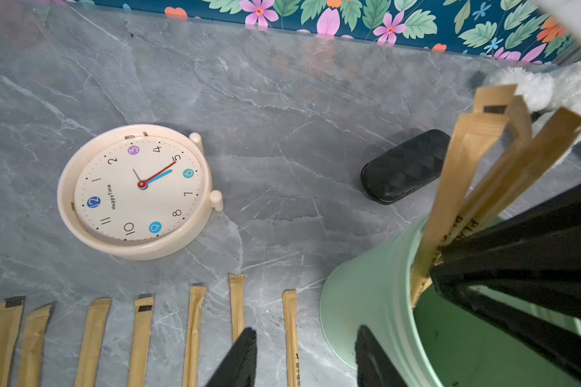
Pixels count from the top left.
> With col = int(2 * x / width), which index would the black case at pixel (405, 164) get, column 1 or column 0?
Column 1.
> To push the black case at pixel (405, 164) off the farther of the photo's left and right edges, which side of it do I poke, right or left?
Right.
> If the image gets a direction arrow showing which way the clock must move to reach the gripper, does it point left or right?
Right.
> To separate the clock from the gripper, is it good advice to move the clock toward the camera image's left?
Yes.
